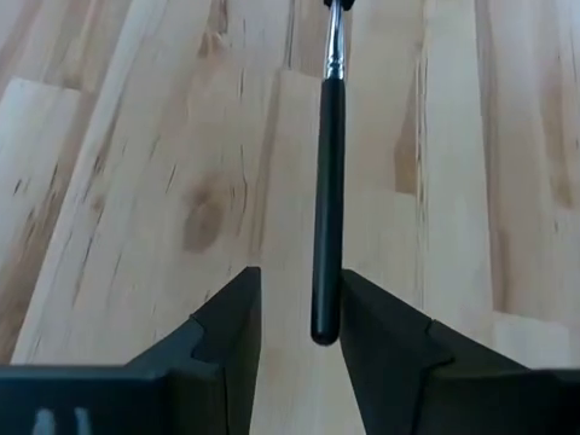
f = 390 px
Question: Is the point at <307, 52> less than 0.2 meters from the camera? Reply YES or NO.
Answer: NO.

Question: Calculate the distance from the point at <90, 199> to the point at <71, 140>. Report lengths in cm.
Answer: 3.3

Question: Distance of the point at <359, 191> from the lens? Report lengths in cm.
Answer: 21.4

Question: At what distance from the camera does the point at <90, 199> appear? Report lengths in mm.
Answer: 180

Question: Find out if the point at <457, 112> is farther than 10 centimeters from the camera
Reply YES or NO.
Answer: YES.

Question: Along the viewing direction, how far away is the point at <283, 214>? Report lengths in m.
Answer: 0.200

